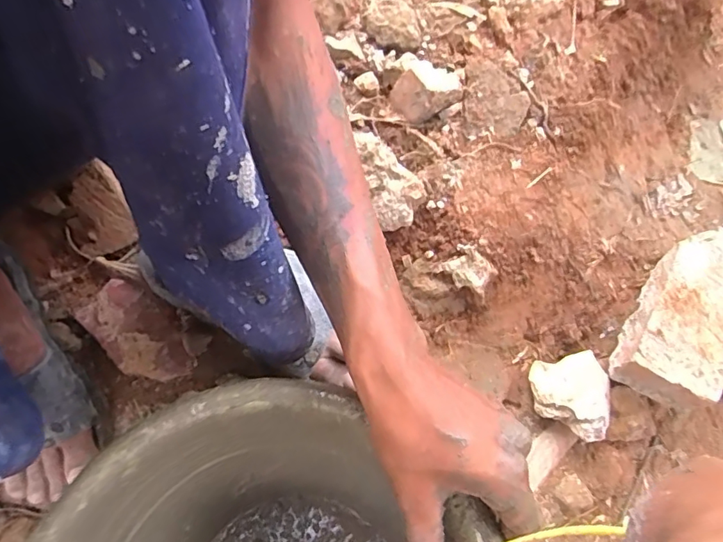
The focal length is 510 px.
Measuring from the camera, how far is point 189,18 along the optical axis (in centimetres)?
18.3

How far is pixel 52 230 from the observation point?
0.541 metres

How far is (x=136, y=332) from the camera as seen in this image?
524 mm

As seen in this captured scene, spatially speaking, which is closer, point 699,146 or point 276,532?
point 276,532

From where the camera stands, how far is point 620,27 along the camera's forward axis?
0.572 meters

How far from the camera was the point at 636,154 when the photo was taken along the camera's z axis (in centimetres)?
59.5

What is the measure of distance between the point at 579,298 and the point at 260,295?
0.356 meters

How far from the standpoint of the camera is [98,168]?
0.512 metres

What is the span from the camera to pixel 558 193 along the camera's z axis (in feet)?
1.727

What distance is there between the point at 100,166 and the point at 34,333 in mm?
166

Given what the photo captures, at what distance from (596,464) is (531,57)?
416mm

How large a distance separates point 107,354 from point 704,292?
569mm

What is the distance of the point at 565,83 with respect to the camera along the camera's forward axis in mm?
549

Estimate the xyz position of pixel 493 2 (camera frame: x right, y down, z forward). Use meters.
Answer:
(0.140, -0.279, 0.555)

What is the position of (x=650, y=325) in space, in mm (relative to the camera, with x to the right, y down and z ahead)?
(258, 49, 443)

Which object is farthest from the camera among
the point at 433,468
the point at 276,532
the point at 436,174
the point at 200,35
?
the point at 436,174

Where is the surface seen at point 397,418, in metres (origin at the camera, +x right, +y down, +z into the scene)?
(0.021, 0.084, 0.285)

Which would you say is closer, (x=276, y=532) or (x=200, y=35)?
(x=200, y=35)

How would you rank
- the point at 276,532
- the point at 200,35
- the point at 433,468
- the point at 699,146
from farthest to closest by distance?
the point at 699,146, the point at 276,532, the point at 433,468, the point at 200,35

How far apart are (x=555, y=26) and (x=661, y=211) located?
0.234 m

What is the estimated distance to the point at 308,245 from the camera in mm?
322

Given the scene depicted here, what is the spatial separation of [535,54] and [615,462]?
1.381 feet

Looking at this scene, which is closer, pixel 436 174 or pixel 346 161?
pixel 346 161
